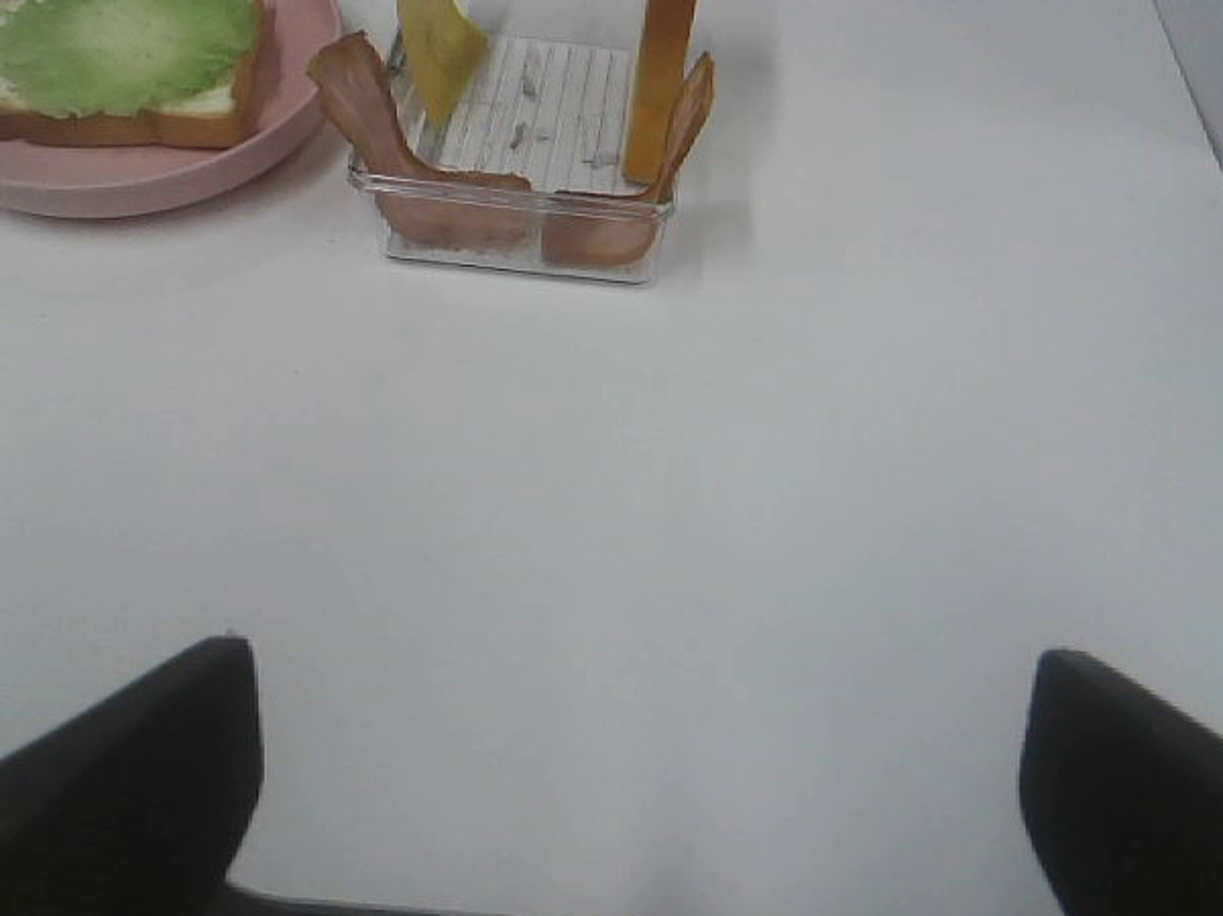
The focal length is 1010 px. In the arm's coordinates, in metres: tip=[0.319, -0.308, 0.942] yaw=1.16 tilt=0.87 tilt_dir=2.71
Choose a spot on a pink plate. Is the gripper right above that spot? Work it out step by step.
Pink plate: pixel (51, 182)
Going straight down, the gripper lands at: (617, 896)
Offset right in the image ≈ -0.247 m
Offset up in the image ≈ 0.288 m
Image right, in the arm's axes = (cos(yaw), sin(yaw)) = (cos(1.16), sin(1.16)) = (0.399, 0.917)
Image up, in the arm's axes = (-sin(yaw), cos(yaw)) = (-0.917, 0.399)
Move = offset right * image right + offset up * image up = -0.247 * (0.399, 0.917) + 0.288 * (-0.917, 0.399) = (-0.363, -0.112) m
Goal = tip + move = (0.319, -0.308) + (-0.363, -0.112) = (-0.044, -0.420) m
Length of the move = sqrt((-0.363)^2 + (-0.112)^2) = 0.380 m
Lined up (within 0.02 m)? 0.380 >= 0.02, so no
